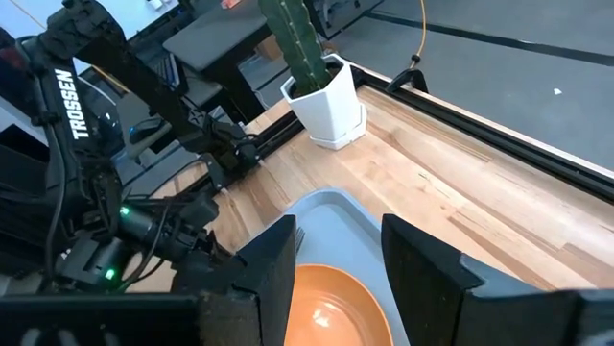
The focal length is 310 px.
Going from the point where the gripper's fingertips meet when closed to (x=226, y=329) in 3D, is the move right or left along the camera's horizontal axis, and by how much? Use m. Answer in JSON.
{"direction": "left", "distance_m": 0.022}

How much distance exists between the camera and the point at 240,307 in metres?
0.048

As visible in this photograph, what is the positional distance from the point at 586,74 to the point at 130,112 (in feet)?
7.030

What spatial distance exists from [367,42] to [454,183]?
8.612 ft

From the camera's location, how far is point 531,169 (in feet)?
1.438

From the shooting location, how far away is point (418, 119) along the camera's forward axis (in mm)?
603

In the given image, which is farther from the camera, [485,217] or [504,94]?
[504,94]

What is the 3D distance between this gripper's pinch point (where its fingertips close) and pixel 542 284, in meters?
0.360

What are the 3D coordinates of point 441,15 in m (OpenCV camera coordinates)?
(1.070, -1.306, 2.560)

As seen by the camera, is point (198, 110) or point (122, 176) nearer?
point (198, 110)

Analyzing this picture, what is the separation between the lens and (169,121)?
0.577 metres

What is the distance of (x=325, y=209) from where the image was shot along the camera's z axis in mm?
555

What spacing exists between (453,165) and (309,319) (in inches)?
12.78

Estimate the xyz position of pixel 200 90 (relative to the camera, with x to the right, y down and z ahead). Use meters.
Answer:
(-0.375, -0.269, 1.017)

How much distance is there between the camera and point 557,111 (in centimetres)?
150.0

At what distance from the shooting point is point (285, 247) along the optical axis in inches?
3.09

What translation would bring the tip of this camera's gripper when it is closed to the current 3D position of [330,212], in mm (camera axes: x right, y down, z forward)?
(19, 52, 436)

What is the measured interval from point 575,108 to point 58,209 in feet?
6.403

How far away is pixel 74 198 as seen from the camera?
353 mm

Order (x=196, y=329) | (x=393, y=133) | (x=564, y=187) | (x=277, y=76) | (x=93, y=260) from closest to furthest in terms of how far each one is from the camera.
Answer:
(x=196, y=329)
(x=93, y=260)
(x=564, y=187)
(x=393, y=133)
(x=277, y=76)

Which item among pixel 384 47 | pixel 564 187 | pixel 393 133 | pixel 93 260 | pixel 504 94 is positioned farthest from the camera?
pixel 384 47

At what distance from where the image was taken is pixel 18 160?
8.625 feet

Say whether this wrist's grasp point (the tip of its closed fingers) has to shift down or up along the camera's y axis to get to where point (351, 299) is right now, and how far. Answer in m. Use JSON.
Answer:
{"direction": "down", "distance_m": 0.153}

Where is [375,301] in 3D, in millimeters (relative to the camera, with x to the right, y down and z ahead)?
(79, 165, 394)

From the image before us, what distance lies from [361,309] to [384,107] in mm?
428

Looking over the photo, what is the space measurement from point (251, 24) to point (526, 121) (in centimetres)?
139.6

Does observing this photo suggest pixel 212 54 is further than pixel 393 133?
Yes
